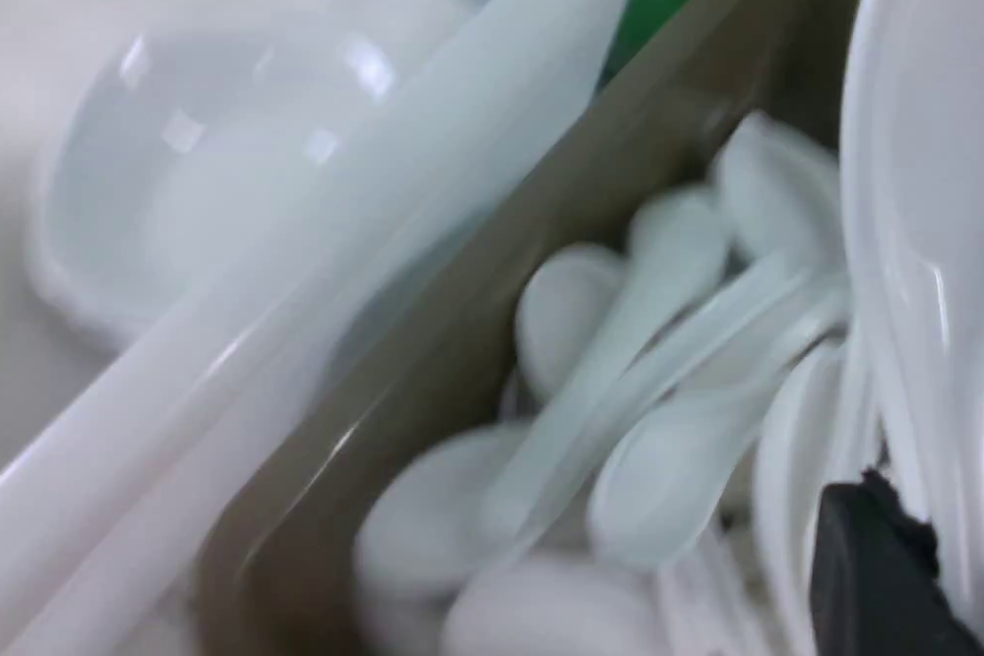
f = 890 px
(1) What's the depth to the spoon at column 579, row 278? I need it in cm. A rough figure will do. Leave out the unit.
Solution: 28
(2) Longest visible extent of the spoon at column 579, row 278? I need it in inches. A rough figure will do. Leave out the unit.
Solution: 2
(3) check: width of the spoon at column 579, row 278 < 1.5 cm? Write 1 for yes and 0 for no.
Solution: 0
